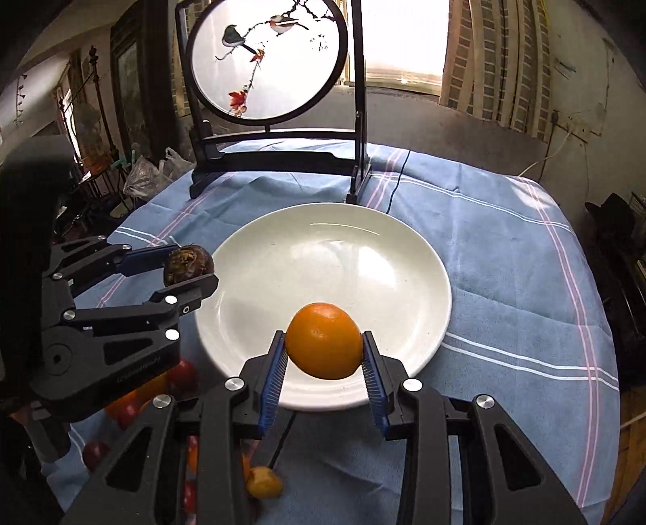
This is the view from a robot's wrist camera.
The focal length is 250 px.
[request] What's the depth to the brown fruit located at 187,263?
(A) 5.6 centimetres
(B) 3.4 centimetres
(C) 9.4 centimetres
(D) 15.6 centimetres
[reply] (D) 15.6 centimetres
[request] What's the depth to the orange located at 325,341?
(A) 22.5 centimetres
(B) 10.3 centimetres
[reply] (B) 10.3 centimetres
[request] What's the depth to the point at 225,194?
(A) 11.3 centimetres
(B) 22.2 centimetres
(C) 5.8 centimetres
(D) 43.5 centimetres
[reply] (D) 43.5 centimetres
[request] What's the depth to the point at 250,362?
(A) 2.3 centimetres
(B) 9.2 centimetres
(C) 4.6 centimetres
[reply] (B) 9.2 centimetres
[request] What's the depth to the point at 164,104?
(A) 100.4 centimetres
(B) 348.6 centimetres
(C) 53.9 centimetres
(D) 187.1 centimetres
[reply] (A) 100.4 centimetres
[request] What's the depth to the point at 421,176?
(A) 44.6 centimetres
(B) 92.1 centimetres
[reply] (A) 44.6 centimetres
